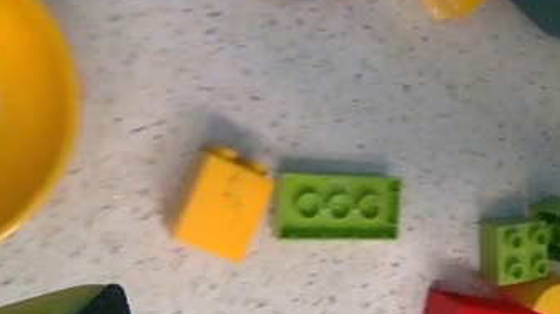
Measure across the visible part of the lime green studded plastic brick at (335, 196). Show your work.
Real span: about 3.2 cm
Edge pixels: (335, 237), (336, 172)
Span in pixels = sqrt((336 - 335)^2 + (237 - 172)^2) = 65 px
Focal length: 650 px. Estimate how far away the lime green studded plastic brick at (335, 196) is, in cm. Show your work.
Distance = focal length * real span / span in pixels = 650 * 3.2 / 65 = 32.0 cm
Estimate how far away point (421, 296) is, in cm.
34.4
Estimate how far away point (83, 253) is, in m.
0.28
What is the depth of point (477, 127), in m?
0.36
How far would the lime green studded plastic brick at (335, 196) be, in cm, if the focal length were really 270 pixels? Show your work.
Distance = focal length * real span / span in pixels = 270 * 3.2 / 65 = 13.3 cm
